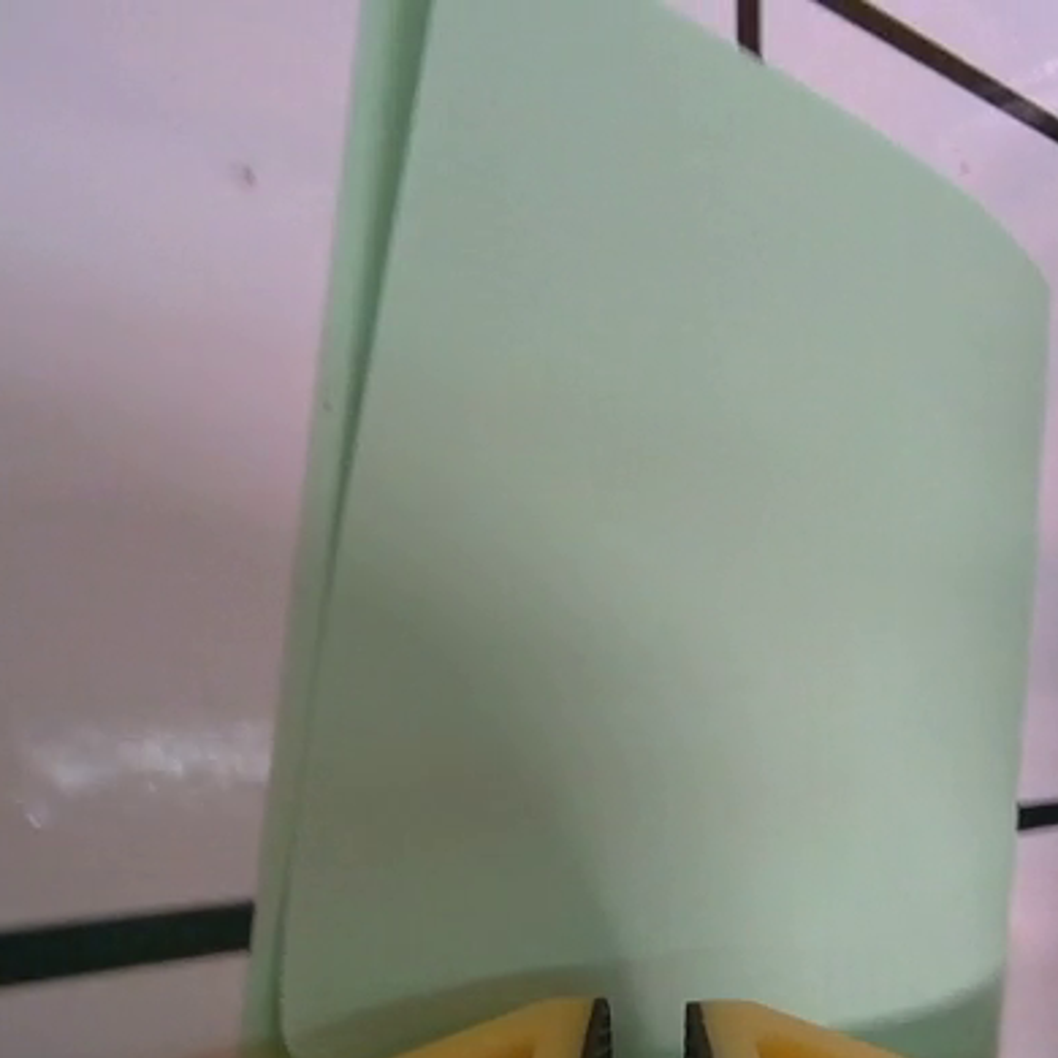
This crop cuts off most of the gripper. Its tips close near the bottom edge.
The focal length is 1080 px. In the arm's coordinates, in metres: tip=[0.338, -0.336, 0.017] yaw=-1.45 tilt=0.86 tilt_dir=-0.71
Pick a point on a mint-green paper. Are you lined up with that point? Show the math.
Mint-green paper: pixel (652, 733)
Where the gripper would land if lowered vertically: (593, 1029)
Gap right in the image ≈ 0.006 m
Gap up in the image ≈ 0.027 m
Image right, in the arm's axes = (cos(yaw), sin(yaw)) = (cos(-1.45), sin(-1.45)) = (0.121, -0.993)
Image up, in the arm's axes = (-sin(yaw), cos(yaw)) = (0.993, 0.121)
Move = gap right × image right + gap up × image up = 0.006 × (0.121, -0.993) + 0.027 × (0.993, 0.121) = (0.028, -0.003) m
Target = tip + move = (0.338, -0.336) + (0.028, -0.003) = (0.366, -0.339) m
Distance to move = √(0.028² + (-0.003)²) = 0.028 m
Lined up (within 0.02 m)? 0.028 ≥ 0.02, so no
